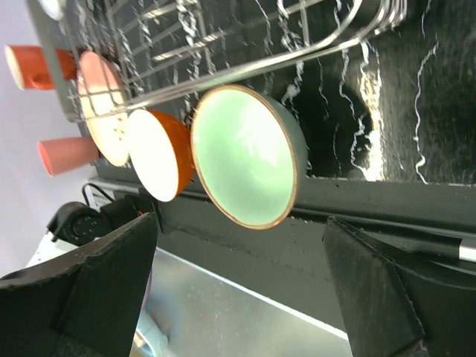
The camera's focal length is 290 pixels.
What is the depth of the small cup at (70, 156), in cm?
60.7
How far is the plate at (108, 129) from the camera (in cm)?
52.9
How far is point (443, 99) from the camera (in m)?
0.178
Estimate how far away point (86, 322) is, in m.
0.082
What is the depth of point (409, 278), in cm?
7.2
